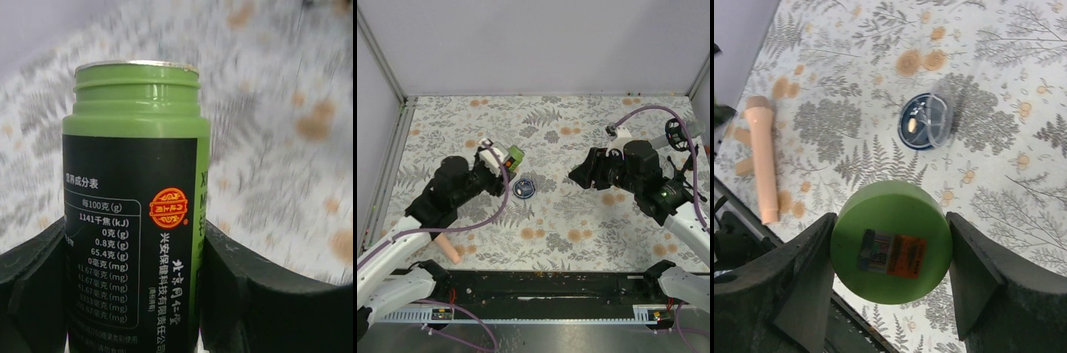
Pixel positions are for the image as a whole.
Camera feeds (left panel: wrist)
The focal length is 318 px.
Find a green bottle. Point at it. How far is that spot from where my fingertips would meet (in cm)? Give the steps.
Where the fingertips would meet: at (134, 219), depth ≈ 14.9 cm
Green bottle: at (135, 191), depth ≈ 9.1 cm
Ahead = object depth - fingertip depth = 9.1 - 14.9 = -5.8 cm
Right of the fingertips ≈ 0.1 cm
Down from the fingertips ≈ -1.5 cm
Distance = √(ahead² + right² + down²) = √((-5.8)² + 0.1² + (-1.5)²) = 6.0 cm
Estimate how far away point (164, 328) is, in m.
0.101
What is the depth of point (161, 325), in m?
0.100
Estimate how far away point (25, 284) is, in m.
0.075
